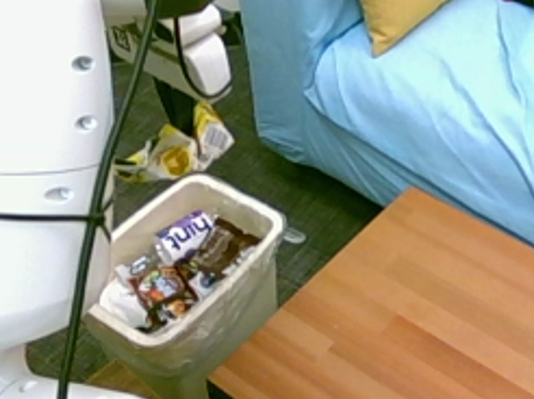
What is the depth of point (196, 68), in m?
0.969
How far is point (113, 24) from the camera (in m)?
1.067
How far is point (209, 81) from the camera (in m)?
0.983
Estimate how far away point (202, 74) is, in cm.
97.3
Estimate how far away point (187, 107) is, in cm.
109.1
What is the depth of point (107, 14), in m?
0.864
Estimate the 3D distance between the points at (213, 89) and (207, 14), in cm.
8.7
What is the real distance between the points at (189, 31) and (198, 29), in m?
0.012
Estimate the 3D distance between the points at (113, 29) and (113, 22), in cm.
1.2
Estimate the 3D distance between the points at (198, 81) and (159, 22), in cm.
8.0
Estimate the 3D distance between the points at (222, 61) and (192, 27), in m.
0.057
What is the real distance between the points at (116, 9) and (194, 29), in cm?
10.9
